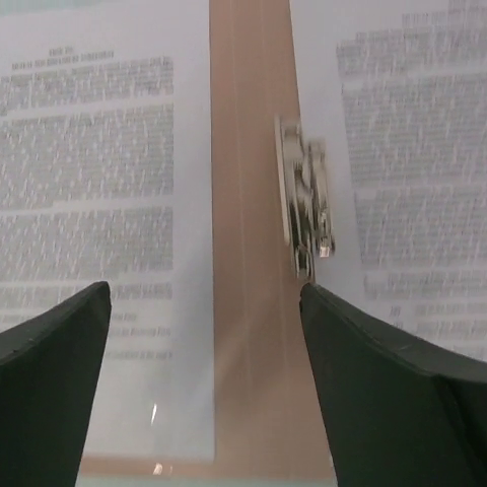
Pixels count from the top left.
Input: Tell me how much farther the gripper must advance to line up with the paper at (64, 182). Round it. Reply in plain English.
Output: It's 0.11 metres.
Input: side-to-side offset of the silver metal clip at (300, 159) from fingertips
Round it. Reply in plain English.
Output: Just about 0.06 metres right.
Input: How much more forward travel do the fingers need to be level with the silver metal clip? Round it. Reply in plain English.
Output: That'd be 0.11 metres.
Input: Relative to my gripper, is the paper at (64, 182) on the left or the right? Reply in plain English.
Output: Left!
